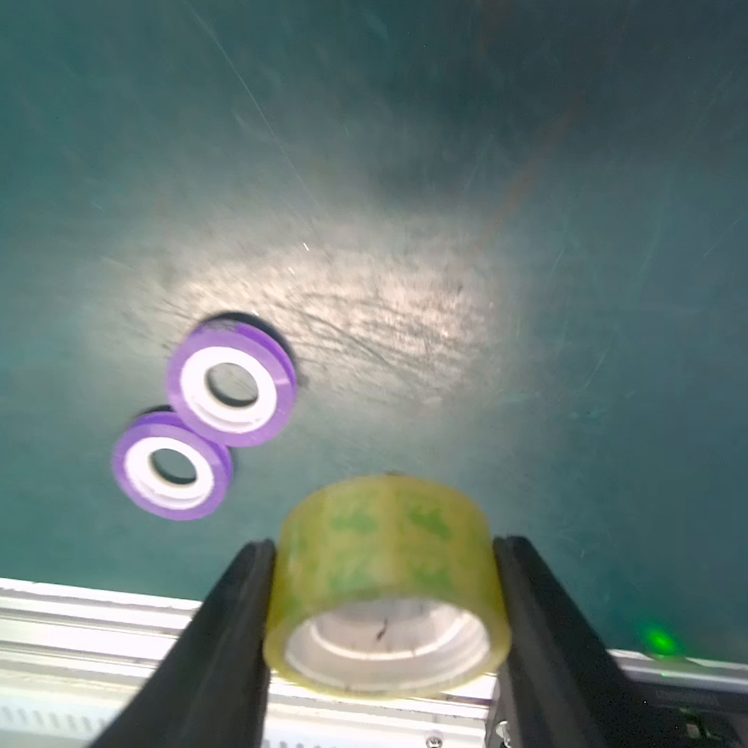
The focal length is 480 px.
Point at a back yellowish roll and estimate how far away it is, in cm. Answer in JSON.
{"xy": [381, 558], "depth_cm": 7.3}
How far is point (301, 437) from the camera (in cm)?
21.4
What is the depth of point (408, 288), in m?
0.184
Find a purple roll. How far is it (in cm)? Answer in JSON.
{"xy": [221, 342], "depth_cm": 19.1}
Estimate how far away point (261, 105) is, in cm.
16.2
